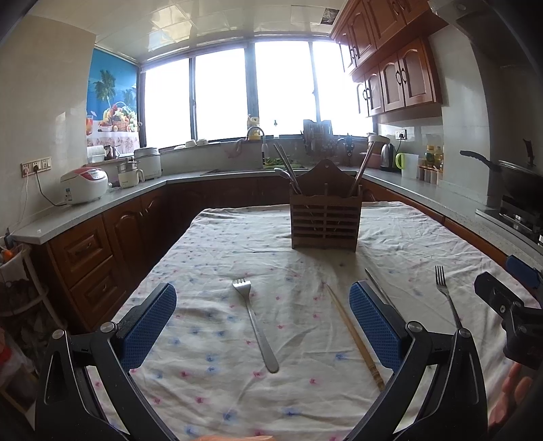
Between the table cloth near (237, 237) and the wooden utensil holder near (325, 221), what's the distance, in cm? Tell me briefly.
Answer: Estimated: 21.9 centimeters.
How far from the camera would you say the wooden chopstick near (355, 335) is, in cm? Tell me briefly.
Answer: Close to 20.8 centimeters.
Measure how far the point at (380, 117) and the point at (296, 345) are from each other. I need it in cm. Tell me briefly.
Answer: Somewhere around 227.4 centimeters.
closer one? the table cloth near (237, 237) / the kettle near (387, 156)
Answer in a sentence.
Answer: The nearer one is the table cloth.
